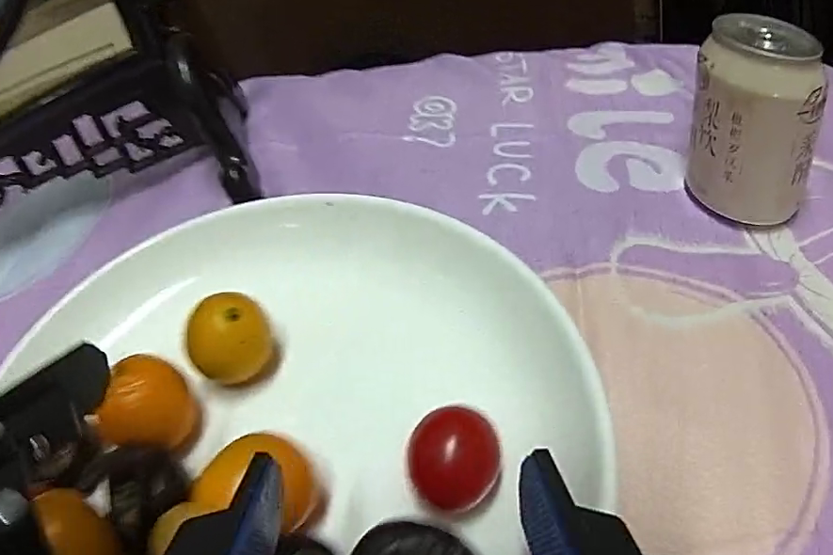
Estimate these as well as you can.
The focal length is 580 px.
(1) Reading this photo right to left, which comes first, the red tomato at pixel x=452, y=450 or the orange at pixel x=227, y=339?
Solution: the red tomato
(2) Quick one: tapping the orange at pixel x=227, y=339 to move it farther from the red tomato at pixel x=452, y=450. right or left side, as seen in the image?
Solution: right
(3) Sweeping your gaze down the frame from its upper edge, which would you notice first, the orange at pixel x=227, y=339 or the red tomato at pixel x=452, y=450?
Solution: the orange
